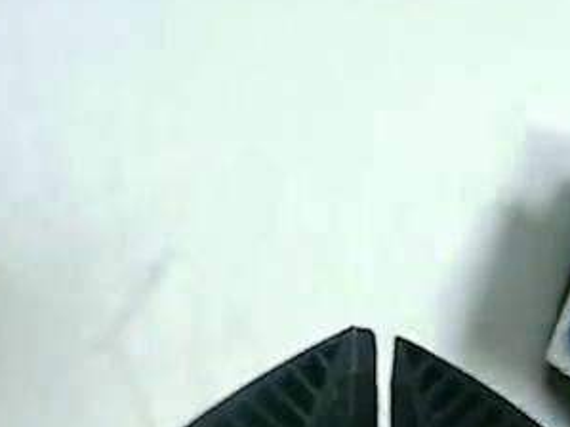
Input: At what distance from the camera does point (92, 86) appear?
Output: About 37.5 centimeters
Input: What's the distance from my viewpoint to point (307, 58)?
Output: About 40.2 centimeters
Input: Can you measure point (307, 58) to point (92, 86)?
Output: About 9.5 centimeters
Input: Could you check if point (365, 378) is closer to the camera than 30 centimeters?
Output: Yep
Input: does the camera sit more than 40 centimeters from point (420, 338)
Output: Nope
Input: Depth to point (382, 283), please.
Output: About 34.2 centimeters
